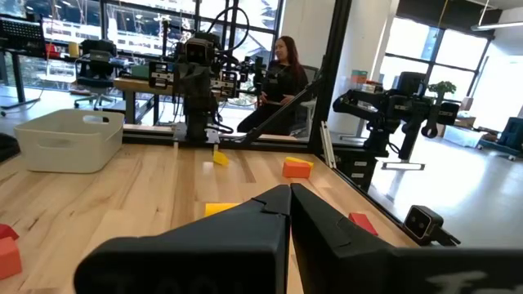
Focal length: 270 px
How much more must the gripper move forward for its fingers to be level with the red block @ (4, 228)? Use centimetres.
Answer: 16.3
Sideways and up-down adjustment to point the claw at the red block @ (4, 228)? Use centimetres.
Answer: left: 31.9; down: 13.9
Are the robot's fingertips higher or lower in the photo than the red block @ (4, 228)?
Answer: higher
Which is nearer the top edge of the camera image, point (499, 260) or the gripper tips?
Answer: the gripper tips
